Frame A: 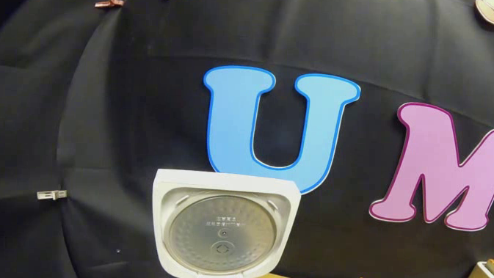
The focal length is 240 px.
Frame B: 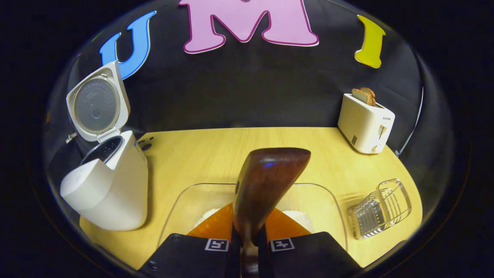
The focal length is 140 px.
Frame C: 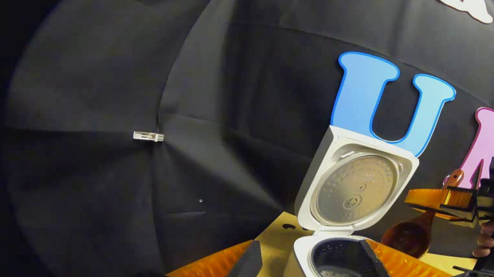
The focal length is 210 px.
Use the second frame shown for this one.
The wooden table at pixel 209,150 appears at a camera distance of 41.8 cm.
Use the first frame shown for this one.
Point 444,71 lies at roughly 35.5 cm from the camera.
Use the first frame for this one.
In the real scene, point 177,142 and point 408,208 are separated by 58.6 cm, point to point.
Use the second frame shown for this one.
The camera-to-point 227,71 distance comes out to 33.9 cm.
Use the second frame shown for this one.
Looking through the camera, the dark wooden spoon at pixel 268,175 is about 6.3 cm away.
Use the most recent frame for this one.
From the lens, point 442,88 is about 34.5 cm away.
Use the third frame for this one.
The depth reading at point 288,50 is 54.4 cm.
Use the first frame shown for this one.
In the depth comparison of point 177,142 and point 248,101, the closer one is point 248,101.
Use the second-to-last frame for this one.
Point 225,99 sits 42.0 cm from the camera.
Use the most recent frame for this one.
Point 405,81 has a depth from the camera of 40.1 cm.
